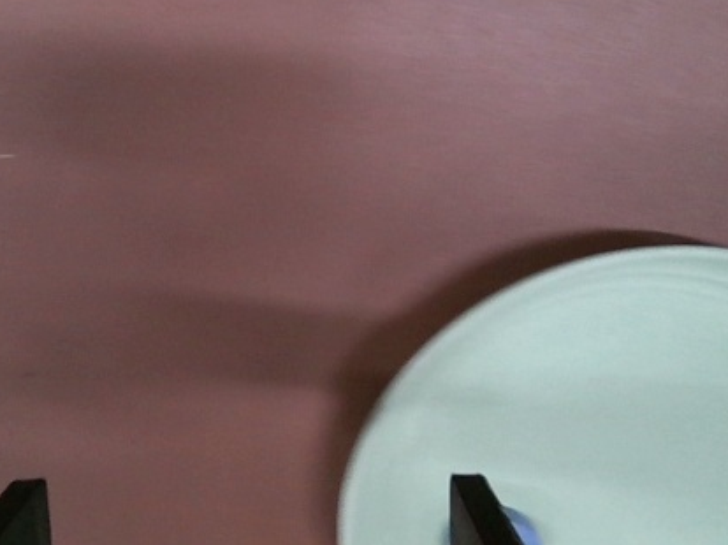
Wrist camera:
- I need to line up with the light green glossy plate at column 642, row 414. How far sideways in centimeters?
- right 13.2 cm
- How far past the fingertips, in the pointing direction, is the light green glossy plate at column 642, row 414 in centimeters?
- 6.8 cm
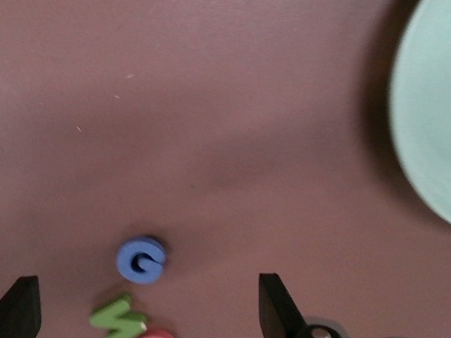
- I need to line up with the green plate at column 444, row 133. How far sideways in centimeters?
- right 18.2 cm
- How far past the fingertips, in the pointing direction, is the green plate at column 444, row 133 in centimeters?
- 7.8 cm
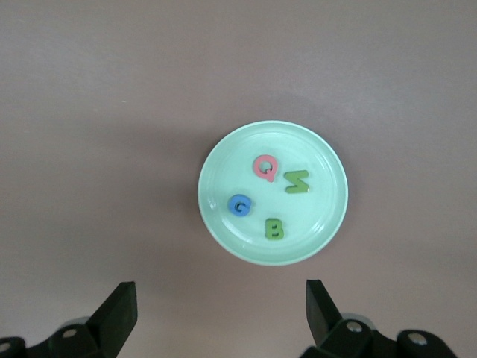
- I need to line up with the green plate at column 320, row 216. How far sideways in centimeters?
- right 12.5 cm
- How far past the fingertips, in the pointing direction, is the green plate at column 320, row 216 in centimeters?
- 23.6 cm
